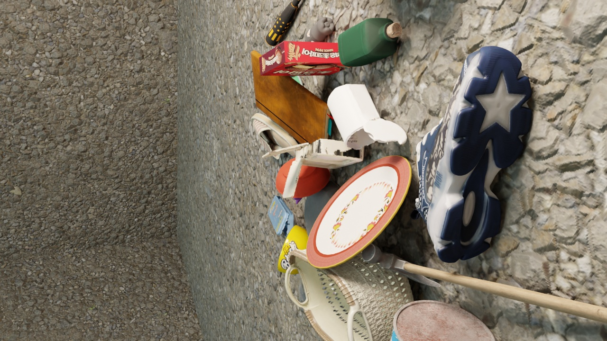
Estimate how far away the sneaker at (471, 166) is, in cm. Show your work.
Opposite edges: (506, 49), (441, 261)
True span across the line of sight ~ 28.3 cm
Apparent span = sqrt((506 - 441)**2 + (261 - 49)**2) = 222 px
Focal length ~ 440 px
Depth = focal length * true span / apparent span = 440 * 28.3 / 222 = 56.1 cm
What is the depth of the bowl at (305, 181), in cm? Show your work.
Opposite edges: (278, 171), (325, 185)
True span across the line of sight ~ 10.8 cm
Apparent span = sqrt((325 - 278)**2 + (185 - 171)**2) = 49 px
Depth = focal length * true span / apparent span = 440 * 10.8 / 49 = 97.0 cm
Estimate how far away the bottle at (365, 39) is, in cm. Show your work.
Opposite edges: (337, 45), (400, 29)
True span across the line of sight ~ 10.5 cm
Apparent span = sqrt((400 - 337)**2 + (45 - 29)**2) = 65 px
Depth = focal length * true span / apparent span = 440 * 10.5 / 65 = 71.1 cm
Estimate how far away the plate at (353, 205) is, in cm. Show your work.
Opposite edges: (409, 162), (309, 262)
True span across the line of sight ~ 23.2 cm
Apparent span = sqrt((409 - 309)**2 + (262 - 162)**2) = 141 px
Depth = focal length * true span / apparent span = 440 * 23.2 / 141 = 72.4 cm
